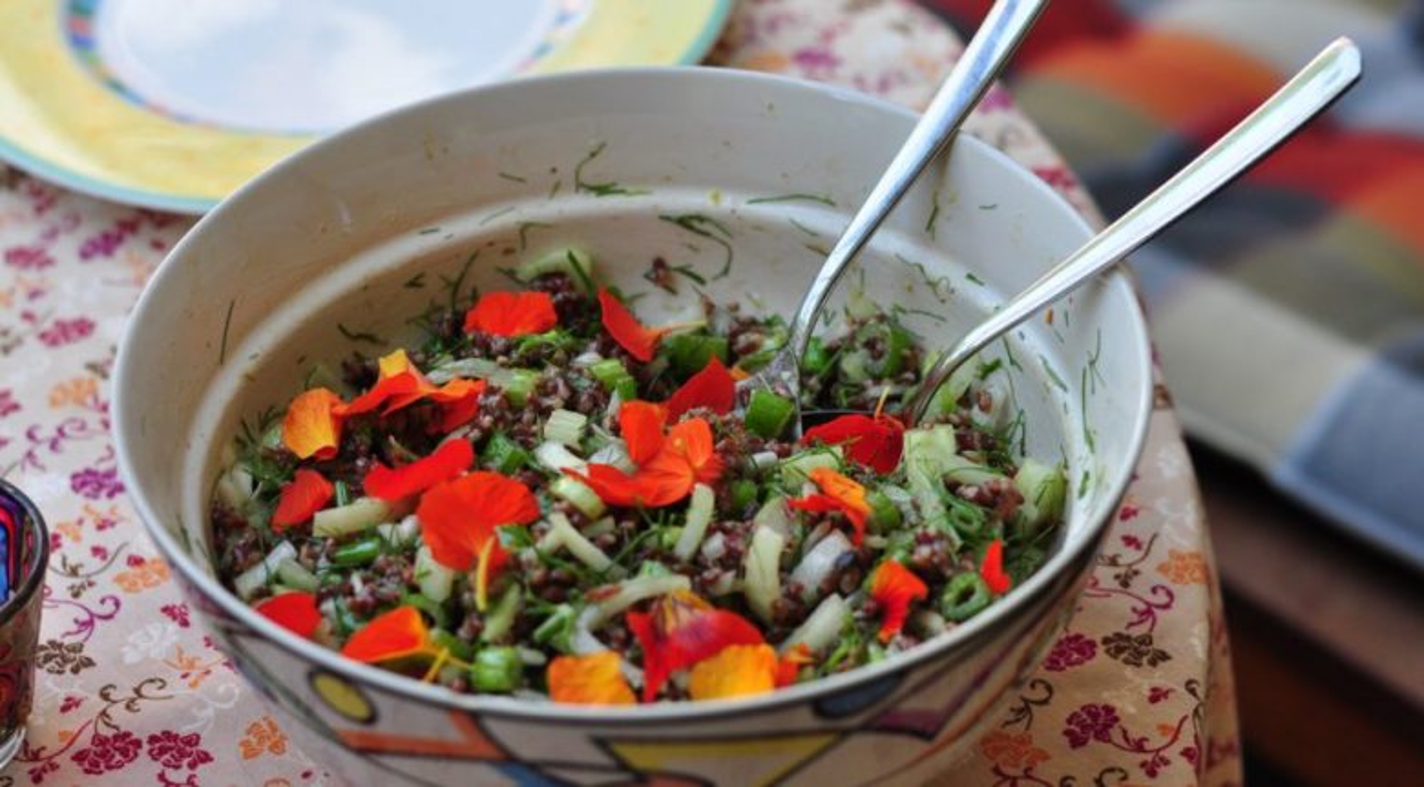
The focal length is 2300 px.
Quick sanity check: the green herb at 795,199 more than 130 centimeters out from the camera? nope
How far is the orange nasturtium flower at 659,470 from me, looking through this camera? 56.8 centimeters
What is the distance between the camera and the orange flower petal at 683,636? 51.5 centimeters
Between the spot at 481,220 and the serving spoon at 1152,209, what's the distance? 19.8 centimeters
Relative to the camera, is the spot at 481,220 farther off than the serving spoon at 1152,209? yep
